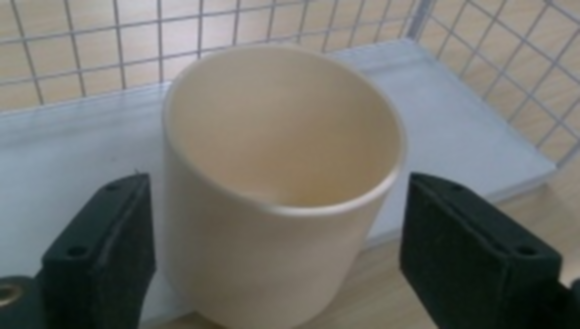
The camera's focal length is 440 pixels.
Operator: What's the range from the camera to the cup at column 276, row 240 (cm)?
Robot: approx. 12.8 cm
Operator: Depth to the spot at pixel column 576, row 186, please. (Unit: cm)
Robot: approx. 32.3 cm
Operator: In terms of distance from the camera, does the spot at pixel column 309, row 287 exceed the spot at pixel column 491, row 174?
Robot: no
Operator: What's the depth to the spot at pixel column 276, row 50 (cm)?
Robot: approx. 17.3 cm
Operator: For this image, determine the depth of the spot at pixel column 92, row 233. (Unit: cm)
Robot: approx. 7.2 cm
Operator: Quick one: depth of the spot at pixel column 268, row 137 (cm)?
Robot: approx. 19.9 cm
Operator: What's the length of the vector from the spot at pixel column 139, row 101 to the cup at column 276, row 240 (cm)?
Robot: approx. 18.1 cm
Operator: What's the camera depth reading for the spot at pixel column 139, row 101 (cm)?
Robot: approx. 27.2 cm
